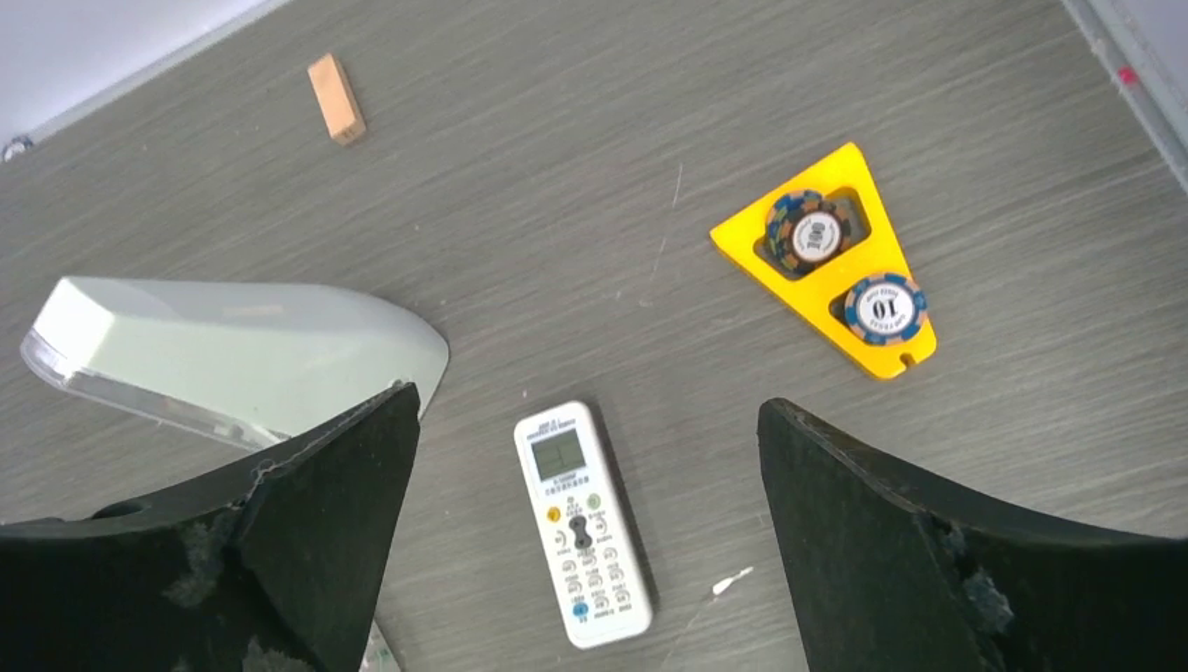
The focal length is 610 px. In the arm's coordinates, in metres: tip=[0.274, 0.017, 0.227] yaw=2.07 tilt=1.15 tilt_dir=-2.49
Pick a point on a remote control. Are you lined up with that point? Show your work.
Remote control: pixel (604, 601)
Where the gripper would land if lowered straight down: (713, 454)
Error right in the image ≈ -0.058 m
Error up in the image ≈ -0.079 m
Image right, in the arm's axes = (cos(yaw), sin(yaw)) = (cos(2.07), sin(2.07)) = (-0.479, 0.878)
Image up, in the arm's axes = (-sin(yaw), cos(yaw)) = (-0.878, -0.479)
Move = error right × image right + error up × image up = -0.058 × (-0.479, 0.878) + (-0.079) × (-0.878, -0.479) = (0.097, -0.013) m
Goal = tip + move = (0.274, 0.017) + (0.097, -0.013) = (0.371, 0.004) m
Length of the move = √(0.097² + (-0.013)²) = 0.098 m
Lined up (within 0.02 m)? 0.098 ≥ 0.02, so no
